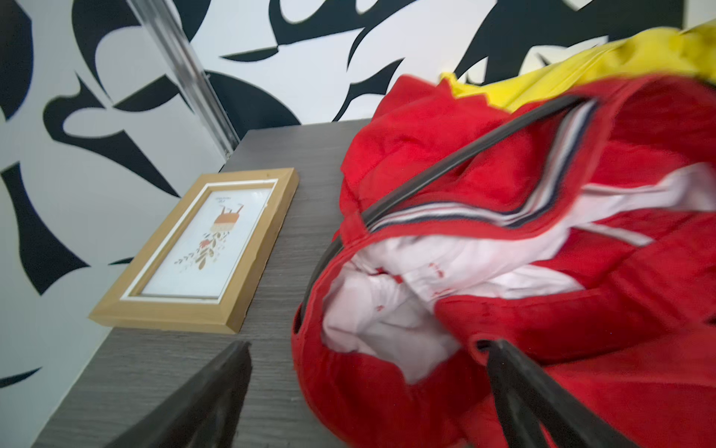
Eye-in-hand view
Question: What's the sideways correction so the jaws line up with the black strap at <568, 101>?
(a) 11.5 centimeters to the right (b) 11.5 centimeters to the left
Answer: a

Question: After going 4 centimeters forward, am I still short of the black strap at <568, 101>?
(a) No (b) Yes
Answer: b

Question: In its own camera frame, must the tool tip rise or drop to point straight at the black strap at <568, 101>?
(a) down (b) up
Answer: b

